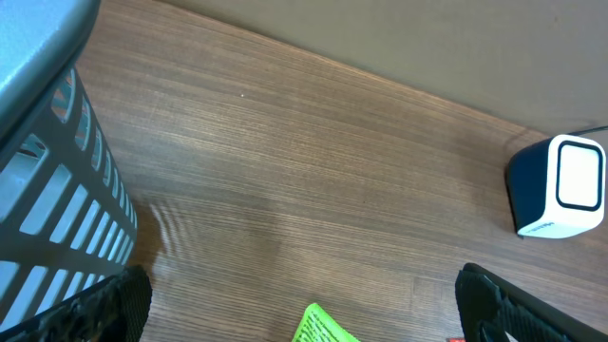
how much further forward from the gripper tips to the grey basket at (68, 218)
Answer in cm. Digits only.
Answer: 5.5
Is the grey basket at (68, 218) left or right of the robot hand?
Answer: left
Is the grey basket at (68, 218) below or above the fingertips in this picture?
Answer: above
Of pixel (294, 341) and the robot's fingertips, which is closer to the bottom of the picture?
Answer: pixel (294, 341)
